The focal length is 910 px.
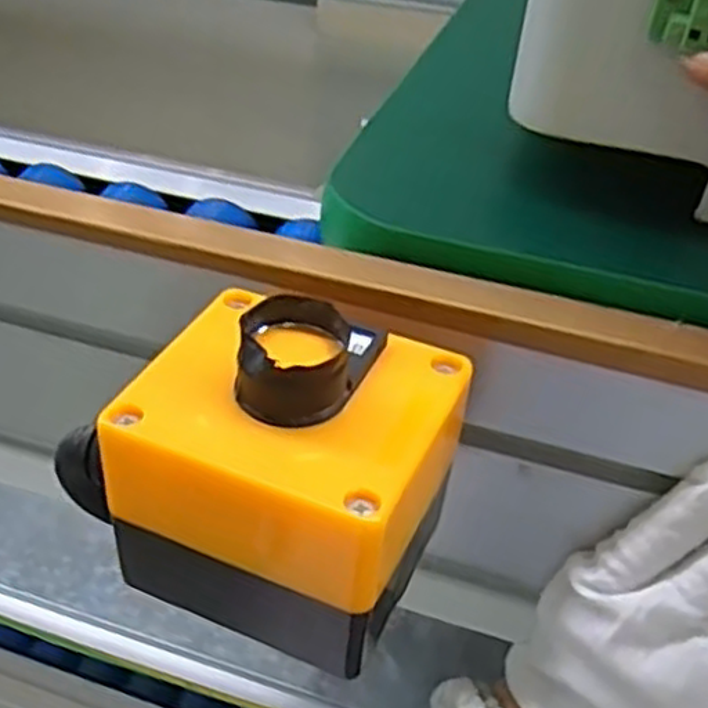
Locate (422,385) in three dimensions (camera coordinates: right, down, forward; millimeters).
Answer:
(18, 9, 243)

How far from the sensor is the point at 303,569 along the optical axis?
0.22 metres

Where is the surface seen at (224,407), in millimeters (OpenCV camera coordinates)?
(-34, 14, 231)

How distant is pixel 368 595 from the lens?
22.1cm

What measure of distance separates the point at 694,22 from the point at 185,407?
0.17 metres

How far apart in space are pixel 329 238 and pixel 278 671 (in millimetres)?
398

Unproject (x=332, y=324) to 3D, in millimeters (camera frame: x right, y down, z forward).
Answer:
(-6, -7, 234)

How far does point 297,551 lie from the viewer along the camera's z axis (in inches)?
8.66

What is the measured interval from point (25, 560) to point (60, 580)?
0.04 metres

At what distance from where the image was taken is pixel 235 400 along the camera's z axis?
0.23 m

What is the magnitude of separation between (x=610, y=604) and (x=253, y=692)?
0.36 metres

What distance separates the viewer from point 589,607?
298 mm

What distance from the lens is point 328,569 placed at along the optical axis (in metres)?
0.22

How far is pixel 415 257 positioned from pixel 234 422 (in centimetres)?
11.1

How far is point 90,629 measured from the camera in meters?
0.62

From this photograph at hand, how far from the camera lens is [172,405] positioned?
0.23 meters

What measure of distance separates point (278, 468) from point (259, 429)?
0.045ft

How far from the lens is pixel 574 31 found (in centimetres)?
29.5
